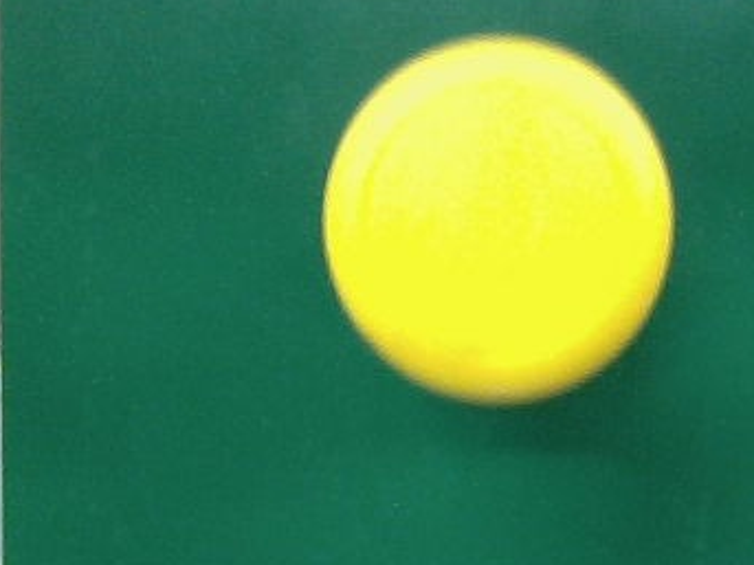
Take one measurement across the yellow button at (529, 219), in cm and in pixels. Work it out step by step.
Physical size ≈ 5.0 cm
Endpoints: (324, 219), (671, 219)
Size in the image = 671 - 324 = 347 px
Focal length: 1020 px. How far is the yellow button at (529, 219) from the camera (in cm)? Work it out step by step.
Depth = focal length × physical size / size in the image = 1020 × 5.0 / 347 = 14.7 cm
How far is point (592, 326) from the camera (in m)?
0.146
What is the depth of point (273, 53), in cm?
18.1
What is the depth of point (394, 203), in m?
0.144
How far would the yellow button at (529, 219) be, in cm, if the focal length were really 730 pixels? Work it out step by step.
Depth = focal length × physical size / size in the image = 730 × 5.0 / 347 = 10.5 cm
